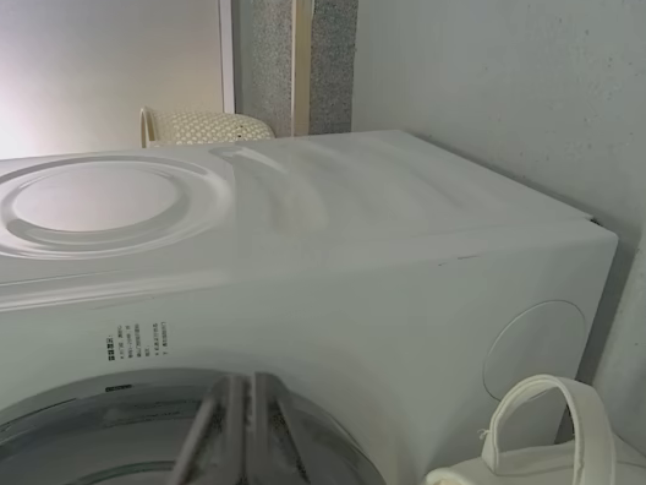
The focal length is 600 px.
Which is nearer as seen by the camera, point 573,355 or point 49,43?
point 573,355

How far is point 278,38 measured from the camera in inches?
44.00

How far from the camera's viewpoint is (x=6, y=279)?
16.35 inches

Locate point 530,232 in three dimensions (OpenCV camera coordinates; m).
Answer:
(0.179, -0.008, 0.557)

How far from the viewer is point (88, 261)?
0.442 m

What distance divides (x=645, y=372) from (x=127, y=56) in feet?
3.586

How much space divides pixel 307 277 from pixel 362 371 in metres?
0.112

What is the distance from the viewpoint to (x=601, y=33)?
615 mm

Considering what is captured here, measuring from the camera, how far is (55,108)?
47.77 inches

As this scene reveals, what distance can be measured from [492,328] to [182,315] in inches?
11.17

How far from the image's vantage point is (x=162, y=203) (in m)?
0.563

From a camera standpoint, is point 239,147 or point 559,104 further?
point 239,147

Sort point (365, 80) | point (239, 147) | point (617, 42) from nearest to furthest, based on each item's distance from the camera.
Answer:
1. point (617, 42)
2. point (239, 147)
3. point (365, 80)

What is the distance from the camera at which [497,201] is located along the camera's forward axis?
631mm

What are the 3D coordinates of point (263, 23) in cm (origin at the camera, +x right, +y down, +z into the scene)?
(-11.8, -40.9, 116.7)

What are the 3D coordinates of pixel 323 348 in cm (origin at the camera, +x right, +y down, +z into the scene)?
(-0.2, 8.9, 50.2)

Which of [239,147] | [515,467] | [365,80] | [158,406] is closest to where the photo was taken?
[158,406]

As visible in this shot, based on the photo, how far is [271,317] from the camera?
1.552 ft

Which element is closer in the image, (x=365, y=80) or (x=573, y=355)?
(x=573, y=355)

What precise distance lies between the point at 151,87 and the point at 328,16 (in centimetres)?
43.4

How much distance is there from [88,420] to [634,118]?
1.753 ft

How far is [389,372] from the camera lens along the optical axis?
53.8 cm

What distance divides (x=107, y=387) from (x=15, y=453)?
0.080 metres
